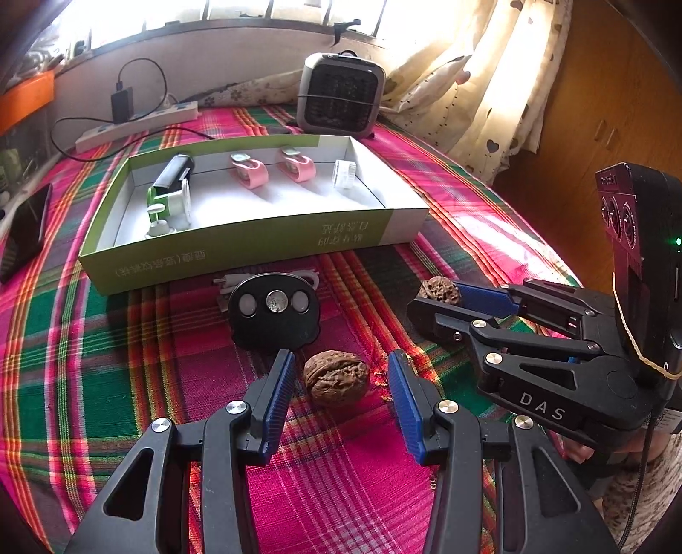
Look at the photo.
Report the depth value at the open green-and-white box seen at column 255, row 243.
Approximately 15 centimetres.
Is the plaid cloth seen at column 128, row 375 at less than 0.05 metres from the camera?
no
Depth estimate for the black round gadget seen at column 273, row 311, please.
Somewhere near 12 centimetres.
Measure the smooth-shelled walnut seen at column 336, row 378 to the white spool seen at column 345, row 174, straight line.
19 centimetres
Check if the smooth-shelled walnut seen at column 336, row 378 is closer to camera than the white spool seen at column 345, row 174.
yes
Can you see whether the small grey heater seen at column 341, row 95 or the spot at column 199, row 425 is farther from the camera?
the small grey heater seen at column 341, row 95
